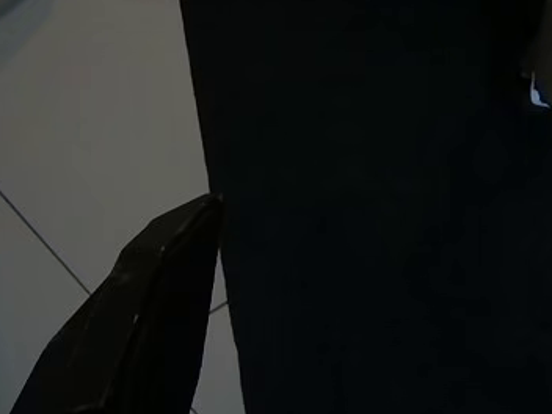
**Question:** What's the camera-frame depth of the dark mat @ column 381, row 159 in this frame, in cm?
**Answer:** 57.7

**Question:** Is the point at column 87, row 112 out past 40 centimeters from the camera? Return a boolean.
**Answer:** True

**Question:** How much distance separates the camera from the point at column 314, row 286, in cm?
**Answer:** 63.6

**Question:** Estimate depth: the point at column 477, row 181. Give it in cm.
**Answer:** 57.4

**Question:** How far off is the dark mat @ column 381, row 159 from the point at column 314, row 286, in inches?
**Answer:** 5.8

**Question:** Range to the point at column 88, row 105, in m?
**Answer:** 0.579

